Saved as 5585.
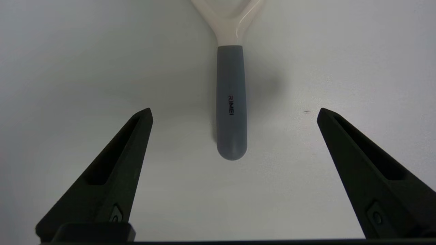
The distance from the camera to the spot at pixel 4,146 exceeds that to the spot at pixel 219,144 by 3.8 centimetres.
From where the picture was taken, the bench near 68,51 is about 17.6 centimetres away.
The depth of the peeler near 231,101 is 15.6 centimetres.
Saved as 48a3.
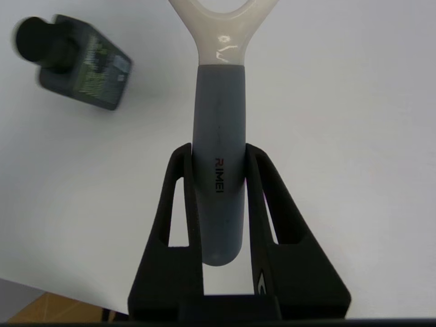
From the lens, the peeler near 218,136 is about 11.2 centimetres away.
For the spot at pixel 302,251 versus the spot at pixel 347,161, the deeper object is the spot at pixel 347,161.
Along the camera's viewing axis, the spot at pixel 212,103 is 11.1 centimetres out.
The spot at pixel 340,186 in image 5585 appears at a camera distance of 19.1 centimetres.
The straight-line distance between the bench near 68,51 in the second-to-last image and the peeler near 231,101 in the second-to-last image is 13.9 centimetres.
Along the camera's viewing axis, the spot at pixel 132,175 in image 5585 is 9.2 centimetres out.
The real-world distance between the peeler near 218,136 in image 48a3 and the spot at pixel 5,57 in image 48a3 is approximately 36.6 centimetres.
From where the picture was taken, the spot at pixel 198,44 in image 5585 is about 16.7 centimetres away.
